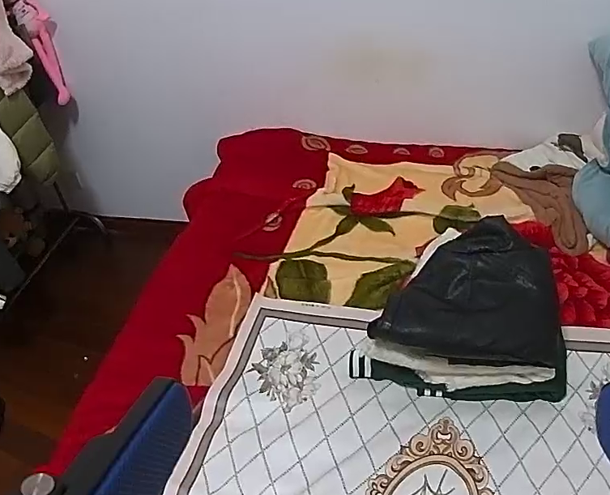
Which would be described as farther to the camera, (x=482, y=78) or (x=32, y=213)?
(x=32, y=213)

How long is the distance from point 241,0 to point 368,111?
1.573 feet

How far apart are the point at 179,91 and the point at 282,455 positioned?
1.168 m

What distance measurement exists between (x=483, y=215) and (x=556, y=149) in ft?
0.979

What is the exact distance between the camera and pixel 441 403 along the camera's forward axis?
755mm

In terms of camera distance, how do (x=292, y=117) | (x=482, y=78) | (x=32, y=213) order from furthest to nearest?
(x=32, y=213)
(x=292, y=117)
(x=482, y=78)

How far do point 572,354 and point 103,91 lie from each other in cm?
161.5

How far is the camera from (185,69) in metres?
1.425

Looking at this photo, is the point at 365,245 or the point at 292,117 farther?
the point at 292,117

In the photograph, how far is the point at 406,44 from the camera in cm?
117.5

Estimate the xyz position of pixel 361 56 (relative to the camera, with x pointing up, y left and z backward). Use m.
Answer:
(0.508, -0.140, -1.239)

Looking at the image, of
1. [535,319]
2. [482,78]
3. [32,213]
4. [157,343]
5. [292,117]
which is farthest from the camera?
[32,213]

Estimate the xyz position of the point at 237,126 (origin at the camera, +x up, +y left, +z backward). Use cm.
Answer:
(37.6, 21.8, -151.7)

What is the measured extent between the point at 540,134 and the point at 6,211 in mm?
2029

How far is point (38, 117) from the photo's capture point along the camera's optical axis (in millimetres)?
1398

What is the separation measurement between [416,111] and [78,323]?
1334mm

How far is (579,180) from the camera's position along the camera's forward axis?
3.163 feet

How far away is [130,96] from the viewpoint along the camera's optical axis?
1.558m

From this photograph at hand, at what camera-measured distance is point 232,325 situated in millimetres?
965

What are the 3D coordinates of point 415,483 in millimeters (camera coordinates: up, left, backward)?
(-353, -154, -663)

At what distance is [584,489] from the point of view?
0.583 metres

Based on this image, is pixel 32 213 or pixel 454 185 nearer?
pixel 454 185

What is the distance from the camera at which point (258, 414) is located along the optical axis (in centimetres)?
80.8
